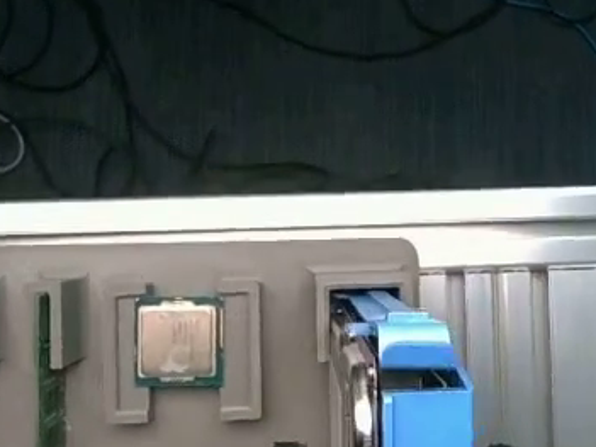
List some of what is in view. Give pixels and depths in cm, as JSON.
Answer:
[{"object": "processor chip", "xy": [177, 339], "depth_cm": 26.3}, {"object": "grey parts tray", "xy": [275, 264], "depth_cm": 27.2}, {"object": "upright disk", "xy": [420, 432], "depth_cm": 12.9}]

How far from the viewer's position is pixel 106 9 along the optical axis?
112.1 centimetres

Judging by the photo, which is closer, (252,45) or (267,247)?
(267,247)

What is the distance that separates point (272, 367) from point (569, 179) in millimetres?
960

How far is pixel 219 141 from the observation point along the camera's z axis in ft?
3.643

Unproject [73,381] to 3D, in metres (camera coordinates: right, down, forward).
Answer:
(-0.088, 0.062, 0.274)

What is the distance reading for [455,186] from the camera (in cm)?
110.0

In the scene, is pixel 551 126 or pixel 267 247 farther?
pixel 551 126

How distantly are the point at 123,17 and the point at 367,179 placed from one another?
480 millimetres

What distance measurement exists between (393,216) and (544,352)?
0.306ft

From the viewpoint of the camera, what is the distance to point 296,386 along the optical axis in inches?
10.63

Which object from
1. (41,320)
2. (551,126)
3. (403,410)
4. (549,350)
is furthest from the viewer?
(551,126)

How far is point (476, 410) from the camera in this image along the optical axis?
298 mm

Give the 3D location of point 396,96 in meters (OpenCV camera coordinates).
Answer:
(0.165, -0.212, 1.105)

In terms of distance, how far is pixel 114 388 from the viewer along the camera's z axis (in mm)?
268

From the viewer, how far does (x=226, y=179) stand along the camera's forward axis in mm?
1109

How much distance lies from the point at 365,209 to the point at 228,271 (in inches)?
2.75

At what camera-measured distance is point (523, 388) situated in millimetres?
299
